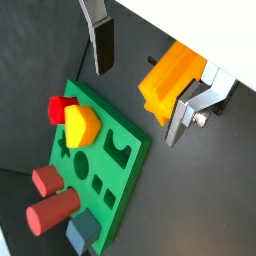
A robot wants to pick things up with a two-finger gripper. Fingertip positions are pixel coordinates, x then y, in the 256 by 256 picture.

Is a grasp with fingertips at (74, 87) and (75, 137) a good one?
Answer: No

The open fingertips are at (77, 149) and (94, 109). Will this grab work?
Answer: Yes

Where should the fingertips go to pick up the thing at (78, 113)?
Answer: [[85, 98], [87, 152]]

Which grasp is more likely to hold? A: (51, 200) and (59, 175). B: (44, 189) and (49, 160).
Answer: B

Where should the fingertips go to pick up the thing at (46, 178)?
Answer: [[45, 158], [50, 195]]

